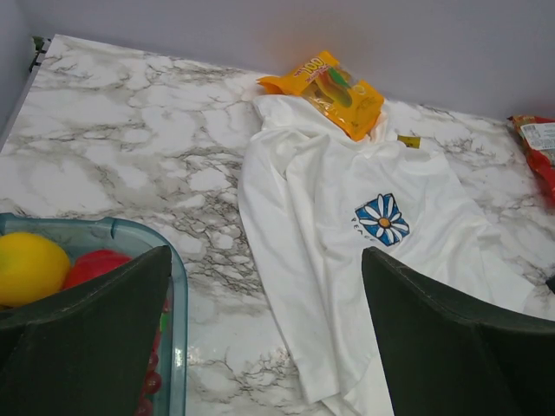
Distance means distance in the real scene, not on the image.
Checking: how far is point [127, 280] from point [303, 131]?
The 3D distance between point [127, 280] and point [303, 131] comes to 43.3 centimetres.
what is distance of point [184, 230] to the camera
In this image, the depth of point [184, 230] is roughly 44.4 centimetres.
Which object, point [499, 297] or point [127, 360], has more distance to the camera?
For point [499, 297] versus point [127, 360], the deeper object is point [499, 297].
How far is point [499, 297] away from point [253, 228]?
The real-world distance between point [499, 297] and point [253, 228] is approximately 39.5 centimetres.
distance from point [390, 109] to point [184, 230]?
The 3D distance between point [390, 109] and point [184, 230] comes to 47.7 centimetres.
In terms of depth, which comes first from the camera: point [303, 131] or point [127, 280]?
Between point [303, 131] and point [127, 280], the one closer to the camera is point [127, 280].
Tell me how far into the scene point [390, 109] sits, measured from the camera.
The estimated depth of point [390, 109] from the camera is 67.7 centimetres.
